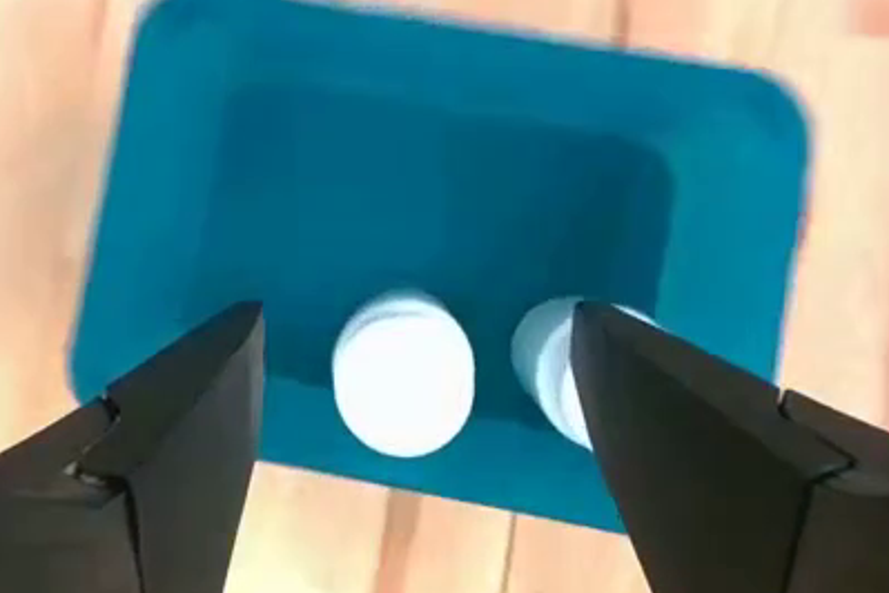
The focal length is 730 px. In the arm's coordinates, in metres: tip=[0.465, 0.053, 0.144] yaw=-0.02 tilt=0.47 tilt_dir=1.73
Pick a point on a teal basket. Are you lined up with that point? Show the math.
Teal basket: at (366, 152)
Spot straight below the gripper: (435, 320)
Error right in the image ≈ -0.024 m
Error up in the image ≈ 0.057 m
Image right, in the arm's axes = (cos(yaw), sin(yaw)) = (cos(-0.02), sin(-0.02)) = (1.000, -0.020)
Image up, in the arm's axes = (-sin(yaw), cos(yaw)) = (0.020, 1.000)
Move = error right × image right + error up × image up = -0.024 × (1.000, -0.020) + 0.057 × (0.020, 1.000) = (-0.023, 0.057) m
Target = tip + move = (0.465, 0.053) + (-0.023, 0.057) = (0.442, 0.110) m
Length of the move = √((-0.023)² + 0.057²) = 0.061 m
Lined up (within 0.02 m)? 0.061 ≥ 0.02, so no
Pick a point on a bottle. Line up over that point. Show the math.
Bottle: at (402, 362)
Spot straight below the gripper: (435, 320)
Error right in the image ≈ -0.008 m
Error up in the image ≈ -0.011 m
Image right, in the arm's axes = (cos(yaw), sin(yaw)) = (cos(-0.02), sin(-0.02)) = (1.000, -0.020)
Image up, in the arm's axes = (-sin(yaw), cos(yaw)) = (0.020, 1.000)
Move = error right × image right + error up × image up = -0.008 × (1.000, -0.020) + (-0.011) × (0.020, 1.000) = (-0.008, -0.011) m
Target = tip + move = (0.465, 0.053) + (-0.008, -0.011) = (0.457, 0.042) m
Length of the move = √((-0.008)² + (-0.011)²) = 0.014 m
Lined up before the move (within 0.02 m)? 0.014 < 0.02, so yes
